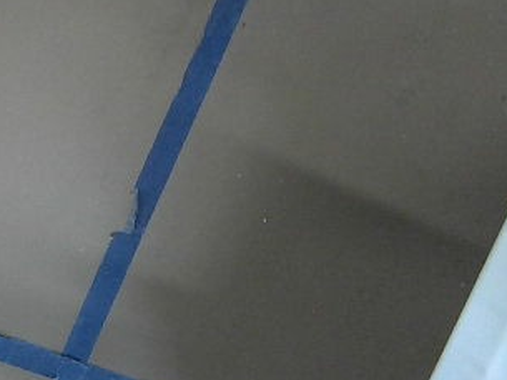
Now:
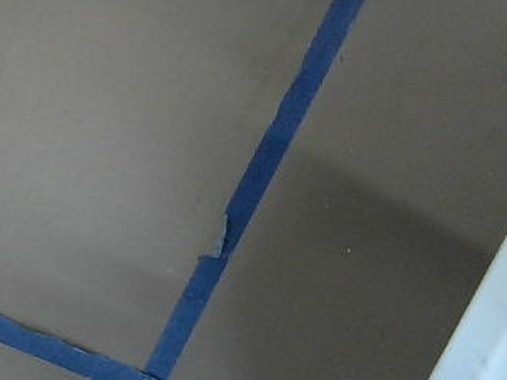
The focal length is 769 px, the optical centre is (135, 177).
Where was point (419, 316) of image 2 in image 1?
[341, 283]
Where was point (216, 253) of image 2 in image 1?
[129, 229]
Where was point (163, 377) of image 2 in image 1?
[83, 358]
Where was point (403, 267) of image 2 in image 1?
[321, 235]
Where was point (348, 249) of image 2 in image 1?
[264, 219]
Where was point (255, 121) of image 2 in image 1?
[160, 93]
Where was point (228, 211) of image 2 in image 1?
[138, 186]
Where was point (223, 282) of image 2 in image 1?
[138, 259]
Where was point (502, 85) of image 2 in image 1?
[410, 45]
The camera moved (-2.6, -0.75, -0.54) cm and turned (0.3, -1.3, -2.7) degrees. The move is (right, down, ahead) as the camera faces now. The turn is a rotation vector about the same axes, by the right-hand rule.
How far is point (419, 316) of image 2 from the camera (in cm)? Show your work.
Same point in image 1: (341, 283)
Lens distortion: small
With the camera's turn undone = (341, 283) rotated by (-0.3, 1.3, 2.7) degrees = (355, 298)
Disparity in x = 355 - 419 = -64 px
Pixels from centre = 355 - 135 = 220 px
Depth = (focal length * move right - pixels from centre * move ahead) / disparity = (769 * (-2.6) - 220 * (-0.54)) / (-64) = (-1999.4 - (-118.8)) / (-64) = -1880.6 / (-64) = 29.4 cm
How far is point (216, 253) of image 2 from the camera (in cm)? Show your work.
Same point in image 1: (129, 229)
Lens distortion: small
With the camera's turn undone = (129, 229) rotated by (-0.3, 1.3, 2.7) degrees = (144, 233)
Disparity in x = 144 - 216 = -72 px
Pixels from centre = 144 - 135 = 9 px
Depth = (focal length * move right - pixels from centre * move ahead) / disparity = (769 * (-2.6) - 9 * (-0.54)) / (-72) = (-1999.4 - (-4.86)) / (-72) = -1994.54 / (-72) = 27.7 cm
